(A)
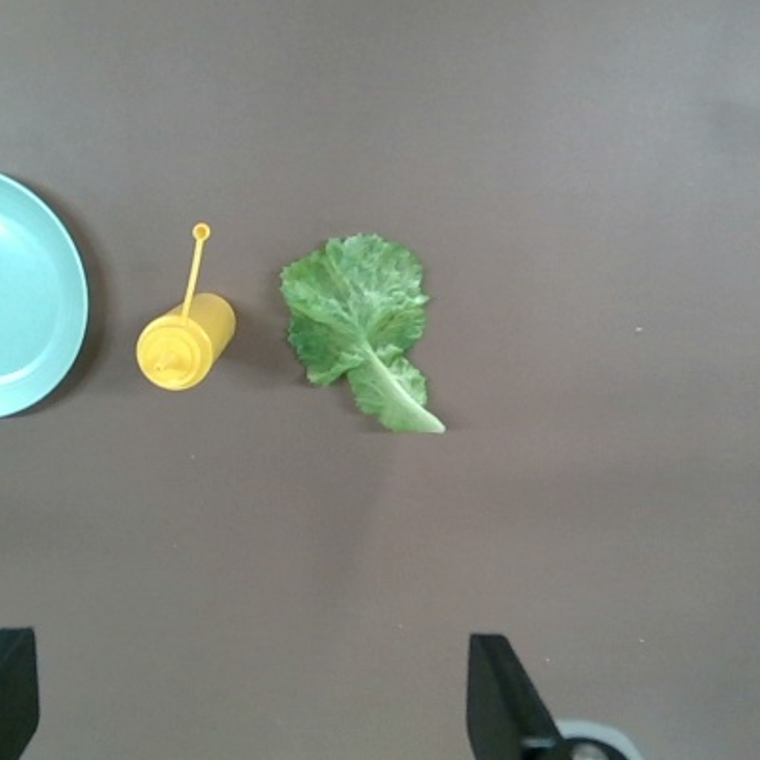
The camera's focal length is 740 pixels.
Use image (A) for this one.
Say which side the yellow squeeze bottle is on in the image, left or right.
left

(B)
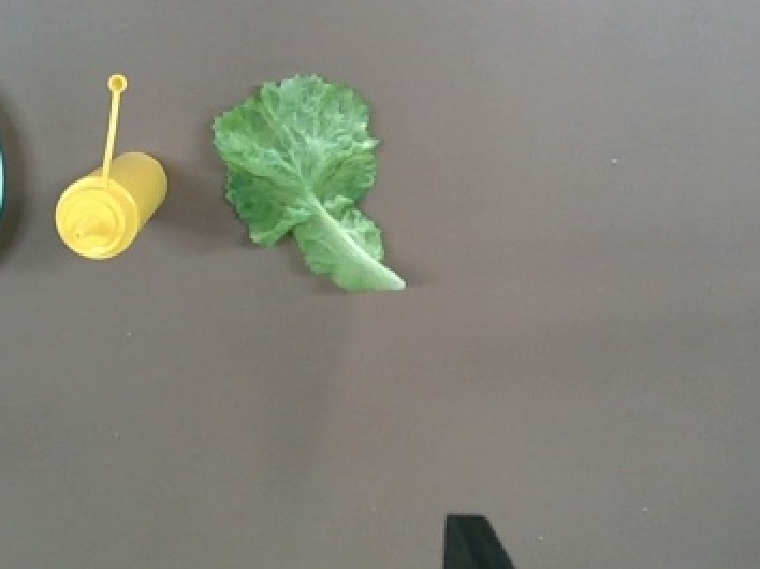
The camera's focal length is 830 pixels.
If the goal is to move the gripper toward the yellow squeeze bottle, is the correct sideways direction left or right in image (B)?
left

